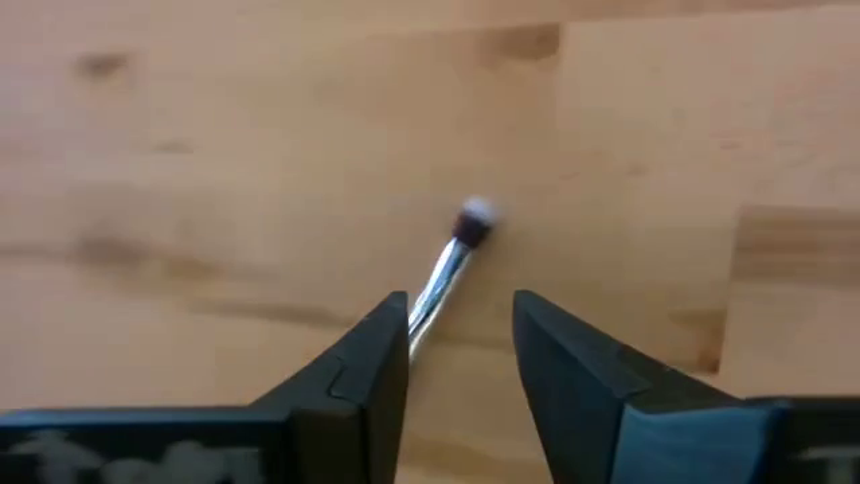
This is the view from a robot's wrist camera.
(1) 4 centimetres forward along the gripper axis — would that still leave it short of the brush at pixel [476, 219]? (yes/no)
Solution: no
